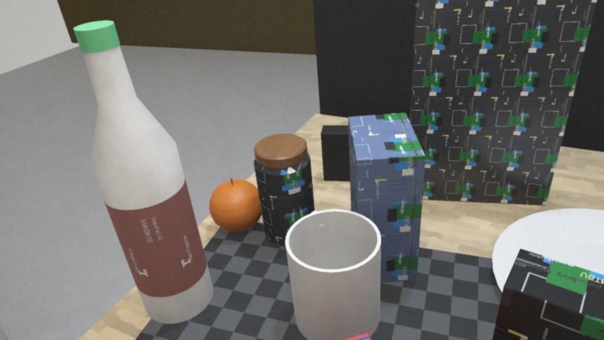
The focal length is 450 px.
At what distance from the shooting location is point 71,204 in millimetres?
2285

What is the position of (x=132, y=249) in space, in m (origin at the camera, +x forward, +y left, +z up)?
(0.426, 0.160, -0.075)

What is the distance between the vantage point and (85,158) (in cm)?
270.1

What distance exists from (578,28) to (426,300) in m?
0.329

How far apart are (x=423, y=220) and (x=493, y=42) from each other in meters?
0.232

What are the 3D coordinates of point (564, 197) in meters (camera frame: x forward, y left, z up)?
(0.606, -0.353, -0.038)

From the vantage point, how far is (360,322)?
1.382 ft

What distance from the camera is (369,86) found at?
0.867 metres

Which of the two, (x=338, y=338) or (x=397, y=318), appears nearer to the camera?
(x=338, y=338)

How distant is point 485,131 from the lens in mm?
557

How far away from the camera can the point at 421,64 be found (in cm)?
52.9

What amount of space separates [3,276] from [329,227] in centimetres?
192.5

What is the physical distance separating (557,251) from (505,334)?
0.285 metres

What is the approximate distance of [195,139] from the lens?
2795 millimetres

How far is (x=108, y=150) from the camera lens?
37.9cm

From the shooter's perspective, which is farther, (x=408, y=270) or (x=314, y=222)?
(x=408, y=270)

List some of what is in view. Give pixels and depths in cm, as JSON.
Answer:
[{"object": "bottle", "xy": [143, 187], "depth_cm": 39.0}, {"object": "box", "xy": [389, 187], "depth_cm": 43.5}, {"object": "mug", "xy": [335, 291], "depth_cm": 39.3}, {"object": "jar", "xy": [283, 183], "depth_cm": 51.1}]
